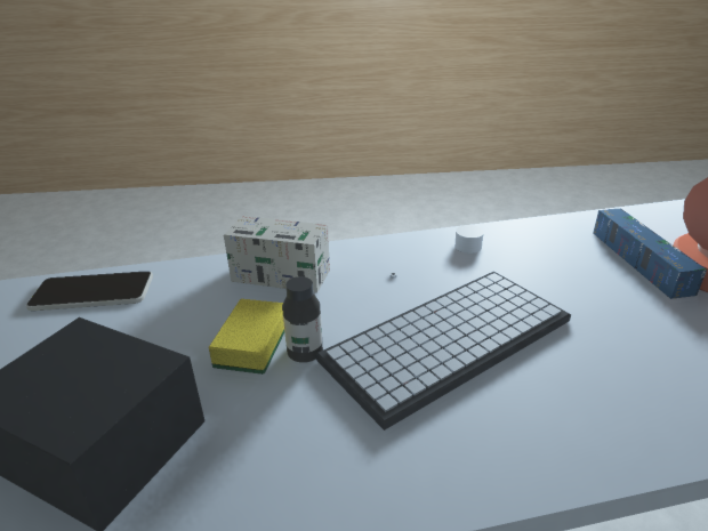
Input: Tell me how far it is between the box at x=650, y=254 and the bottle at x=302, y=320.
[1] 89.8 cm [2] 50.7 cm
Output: [2] 50.7 cm
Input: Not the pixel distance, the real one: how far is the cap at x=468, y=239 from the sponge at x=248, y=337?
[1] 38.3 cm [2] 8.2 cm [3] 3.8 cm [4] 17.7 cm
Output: [1] 38.3 cm
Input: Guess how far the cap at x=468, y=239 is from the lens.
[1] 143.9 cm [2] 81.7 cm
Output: [2] 81.7 cm
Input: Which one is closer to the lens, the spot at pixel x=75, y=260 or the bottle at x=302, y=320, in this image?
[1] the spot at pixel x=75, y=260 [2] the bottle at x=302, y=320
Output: [2] the bottle at x=302, y=320
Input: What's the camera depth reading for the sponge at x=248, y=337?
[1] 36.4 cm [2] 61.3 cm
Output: [2] 61.3 cm
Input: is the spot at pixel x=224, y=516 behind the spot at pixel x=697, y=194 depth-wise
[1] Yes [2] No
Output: [2] No
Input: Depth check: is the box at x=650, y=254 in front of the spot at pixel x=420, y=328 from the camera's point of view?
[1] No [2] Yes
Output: [1] No
